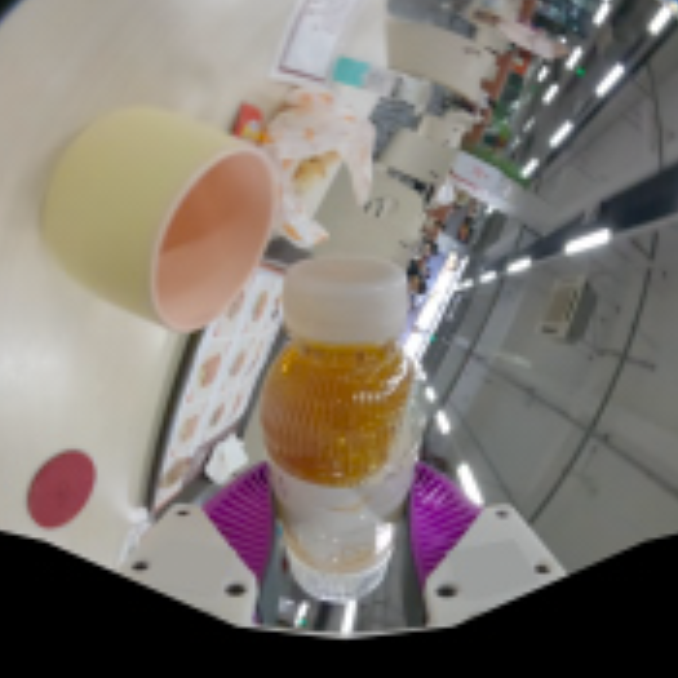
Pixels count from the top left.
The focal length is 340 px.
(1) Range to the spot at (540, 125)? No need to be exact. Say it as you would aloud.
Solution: Five hundred thirty-three centimetres.
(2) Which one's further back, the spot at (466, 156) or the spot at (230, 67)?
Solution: The spot at (466, 156).
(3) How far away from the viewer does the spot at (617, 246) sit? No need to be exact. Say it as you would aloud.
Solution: Three hundred thirty-nine centimetres.
